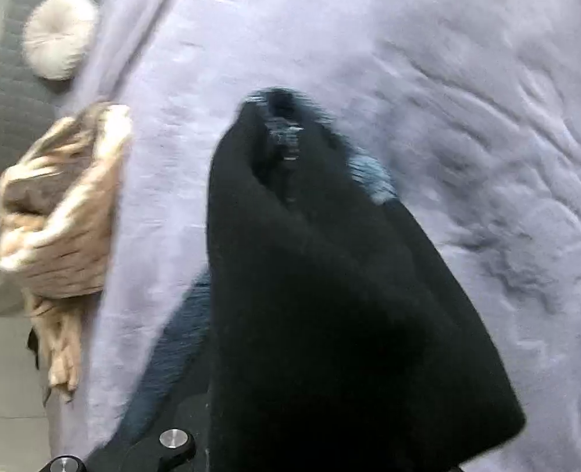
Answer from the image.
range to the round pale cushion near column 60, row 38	99 centimeters
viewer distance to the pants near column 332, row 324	6 centimeters
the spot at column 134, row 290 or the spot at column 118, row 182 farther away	The spot at column 118, row 182
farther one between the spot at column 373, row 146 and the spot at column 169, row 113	The spot at column 169, row 113
